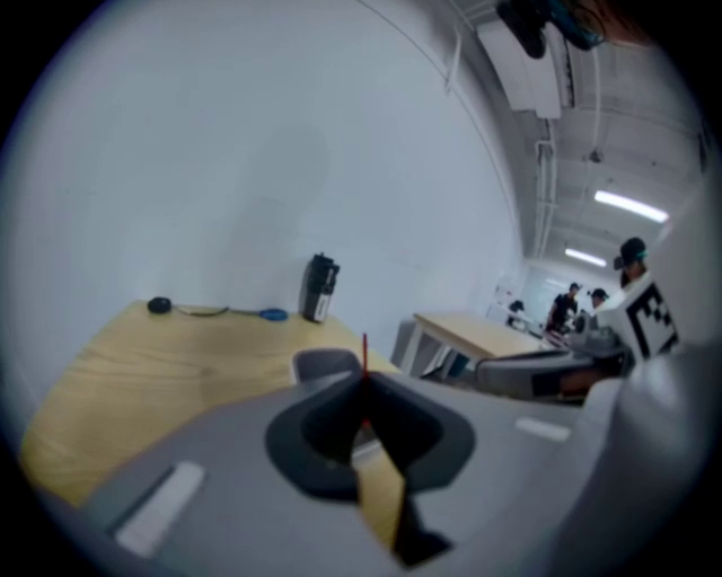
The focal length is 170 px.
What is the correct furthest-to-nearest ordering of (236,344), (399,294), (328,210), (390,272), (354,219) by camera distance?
1. (399,294)
2. (390,272)
3. (354,219)
4. (328,210)
5. (236,344)

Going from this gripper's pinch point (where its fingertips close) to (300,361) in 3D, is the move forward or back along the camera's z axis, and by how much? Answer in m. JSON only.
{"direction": "forward", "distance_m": 0.074}

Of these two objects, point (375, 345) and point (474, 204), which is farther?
point (474, 204)

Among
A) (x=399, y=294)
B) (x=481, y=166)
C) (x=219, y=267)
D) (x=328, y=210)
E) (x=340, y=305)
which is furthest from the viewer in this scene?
(x=481, y=166)

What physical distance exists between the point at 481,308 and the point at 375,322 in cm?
192.9

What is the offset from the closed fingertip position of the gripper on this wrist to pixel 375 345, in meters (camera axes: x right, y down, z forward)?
(0.051, 0.221, 0.687)

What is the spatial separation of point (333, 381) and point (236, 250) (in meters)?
0.42

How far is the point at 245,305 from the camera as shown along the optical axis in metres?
0.41

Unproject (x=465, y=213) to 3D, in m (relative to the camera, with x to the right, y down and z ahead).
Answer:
(0.673, -0.497, 0.967)

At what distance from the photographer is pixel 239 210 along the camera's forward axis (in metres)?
0.33

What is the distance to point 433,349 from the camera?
140.2 centimetres

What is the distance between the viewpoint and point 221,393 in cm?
16.7

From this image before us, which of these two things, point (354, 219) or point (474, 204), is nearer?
point (354, 219)

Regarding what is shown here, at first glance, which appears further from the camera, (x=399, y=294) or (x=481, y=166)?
(x=481, y=166)

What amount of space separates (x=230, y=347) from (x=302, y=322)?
21.1 cm

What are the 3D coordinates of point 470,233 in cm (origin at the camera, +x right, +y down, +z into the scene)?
(79.7, -40.8, 110.2)

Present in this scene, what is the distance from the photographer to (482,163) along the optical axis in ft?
3.16

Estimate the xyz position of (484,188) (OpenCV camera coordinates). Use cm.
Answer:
(97.4, -80.6, 107.5)

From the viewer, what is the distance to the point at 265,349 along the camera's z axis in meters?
0.29

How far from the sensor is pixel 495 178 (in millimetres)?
1205

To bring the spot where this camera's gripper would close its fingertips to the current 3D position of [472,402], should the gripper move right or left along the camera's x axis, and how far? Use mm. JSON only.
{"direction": "right", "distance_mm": 35}

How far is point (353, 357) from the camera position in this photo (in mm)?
221

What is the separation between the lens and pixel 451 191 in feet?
2.64

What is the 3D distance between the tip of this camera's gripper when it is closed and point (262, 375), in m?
0.22

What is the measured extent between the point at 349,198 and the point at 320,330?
404mm

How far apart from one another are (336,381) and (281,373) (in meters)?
0.22

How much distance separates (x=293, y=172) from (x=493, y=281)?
101.83 inches
